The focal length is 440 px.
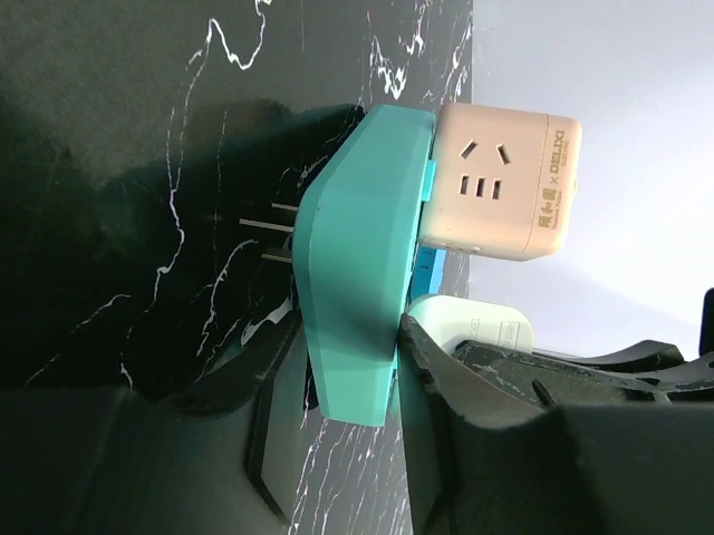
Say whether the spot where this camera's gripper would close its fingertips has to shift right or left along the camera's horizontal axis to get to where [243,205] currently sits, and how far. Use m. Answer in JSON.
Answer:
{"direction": "left", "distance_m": 0.032}

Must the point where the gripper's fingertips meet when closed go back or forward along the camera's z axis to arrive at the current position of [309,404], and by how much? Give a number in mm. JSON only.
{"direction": "forward", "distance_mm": 51}

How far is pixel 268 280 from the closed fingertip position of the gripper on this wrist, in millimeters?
33

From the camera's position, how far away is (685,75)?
44.4 centimetres

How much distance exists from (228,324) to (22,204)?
0.223ft

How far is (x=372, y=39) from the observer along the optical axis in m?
0.205

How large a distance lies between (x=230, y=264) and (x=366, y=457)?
0.774 feet

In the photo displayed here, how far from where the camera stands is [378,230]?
0.110 meters

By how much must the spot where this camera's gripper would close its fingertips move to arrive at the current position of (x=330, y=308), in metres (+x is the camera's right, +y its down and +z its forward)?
(-0.006, -0.009, -0.022)

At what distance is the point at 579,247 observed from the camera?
70.7 cm

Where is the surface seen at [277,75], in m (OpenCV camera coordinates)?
(-0.025, -0.062, 0.135)

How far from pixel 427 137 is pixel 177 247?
102 mm

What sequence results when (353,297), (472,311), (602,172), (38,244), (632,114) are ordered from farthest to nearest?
1. (602,172)
2. (632,114)
3. (472,311)
4. (353,297)
5. (38,244)

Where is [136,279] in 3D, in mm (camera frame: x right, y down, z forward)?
(-49, 2, 96)

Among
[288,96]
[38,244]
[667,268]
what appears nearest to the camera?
[38,244]

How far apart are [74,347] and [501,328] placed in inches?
6.26

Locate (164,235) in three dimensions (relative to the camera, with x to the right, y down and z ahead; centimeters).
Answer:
(-4.6, -0.8, 10.2)

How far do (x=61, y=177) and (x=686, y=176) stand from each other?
661 millimetres

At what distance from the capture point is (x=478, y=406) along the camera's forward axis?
7.6 cm

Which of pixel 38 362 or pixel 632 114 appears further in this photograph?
pixel 632 114

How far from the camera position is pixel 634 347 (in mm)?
229

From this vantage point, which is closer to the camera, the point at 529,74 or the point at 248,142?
the point at 248,142

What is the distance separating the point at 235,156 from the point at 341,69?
8.2 cm

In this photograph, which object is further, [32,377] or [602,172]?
[602,172]

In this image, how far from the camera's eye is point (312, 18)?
0.495 ft

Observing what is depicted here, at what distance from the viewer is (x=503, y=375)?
7.10 inches

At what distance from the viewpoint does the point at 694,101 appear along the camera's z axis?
1.518 ft
